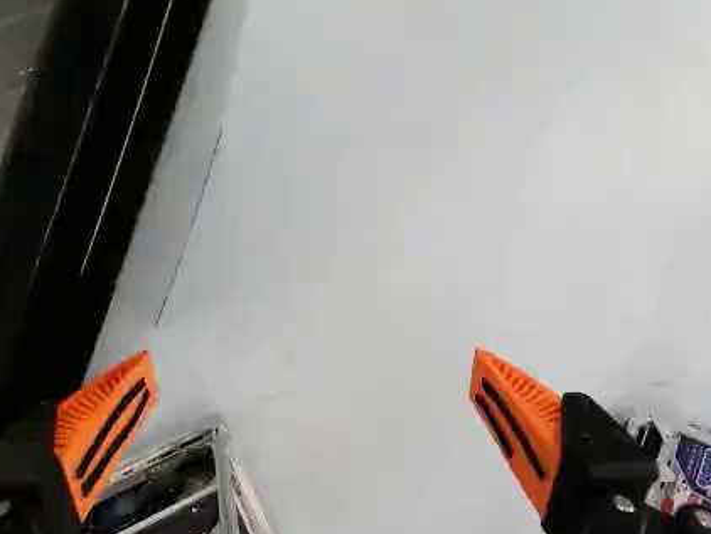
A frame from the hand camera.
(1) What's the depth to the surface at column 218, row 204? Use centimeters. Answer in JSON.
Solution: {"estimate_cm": 87.2}
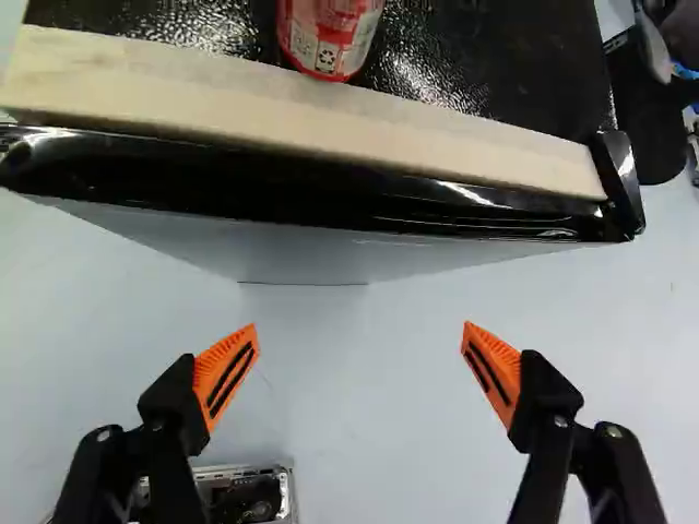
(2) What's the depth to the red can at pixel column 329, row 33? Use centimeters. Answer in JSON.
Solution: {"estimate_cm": 13.3}
